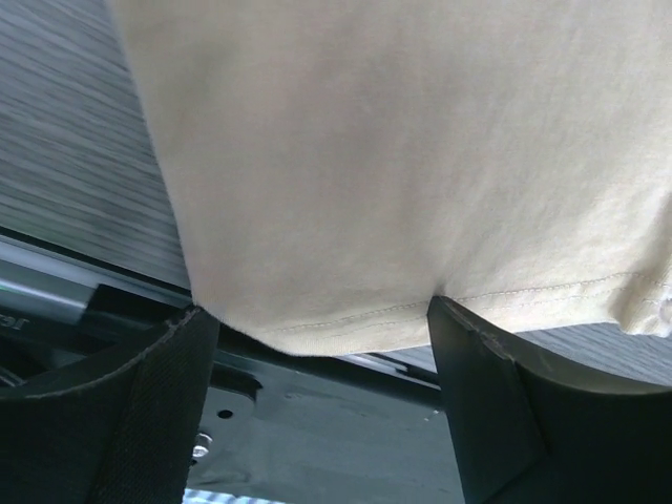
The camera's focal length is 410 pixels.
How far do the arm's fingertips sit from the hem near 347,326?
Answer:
1.0 cm
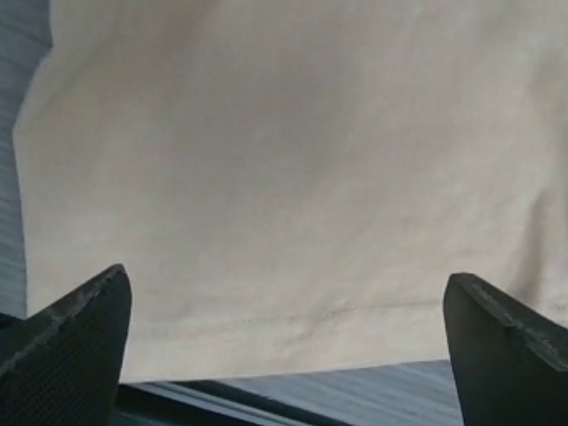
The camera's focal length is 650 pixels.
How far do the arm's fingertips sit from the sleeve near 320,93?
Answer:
5.9 cm
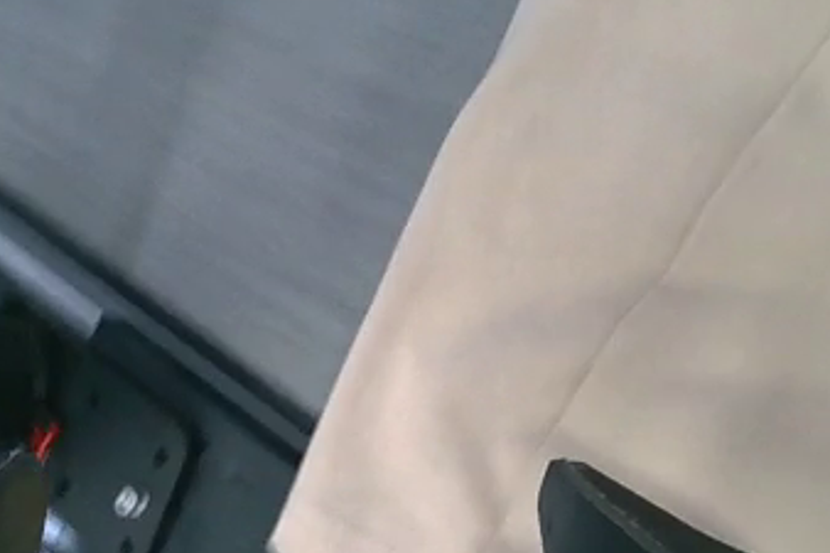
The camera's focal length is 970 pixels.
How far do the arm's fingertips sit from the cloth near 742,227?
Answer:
14.9 cm
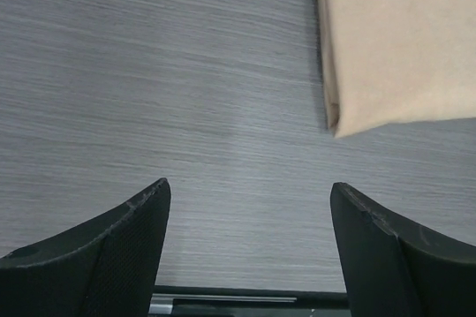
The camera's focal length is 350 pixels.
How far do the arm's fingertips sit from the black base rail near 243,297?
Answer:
26.3 cm
